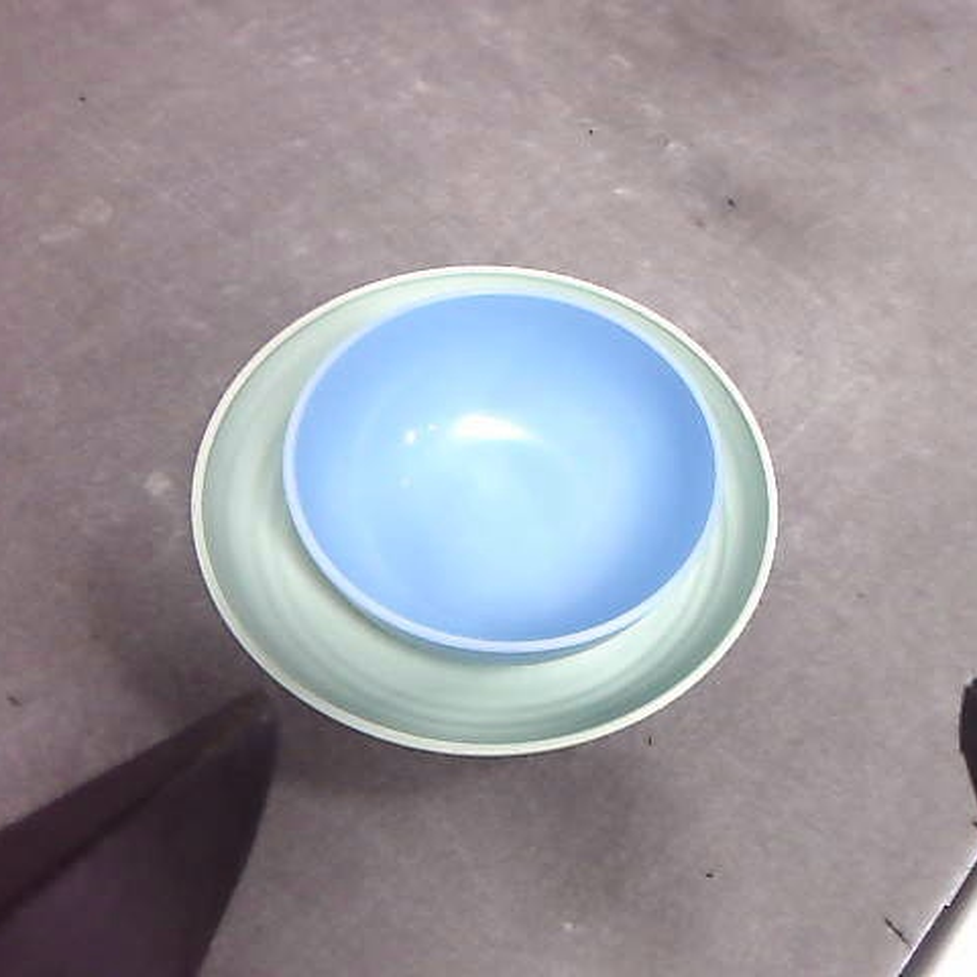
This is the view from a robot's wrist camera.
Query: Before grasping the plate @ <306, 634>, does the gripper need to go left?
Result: Yes.
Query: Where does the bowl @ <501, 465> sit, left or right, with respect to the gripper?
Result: Easy: left.
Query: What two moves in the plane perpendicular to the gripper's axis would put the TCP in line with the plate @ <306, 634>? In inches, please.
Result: Go 3 in left and 2 in down.
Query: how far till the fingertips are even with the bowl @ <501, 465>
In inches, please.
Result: About 9 in along the axis.
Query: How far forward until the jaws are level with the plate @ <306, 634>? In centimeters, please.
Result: Something like 12 cm.
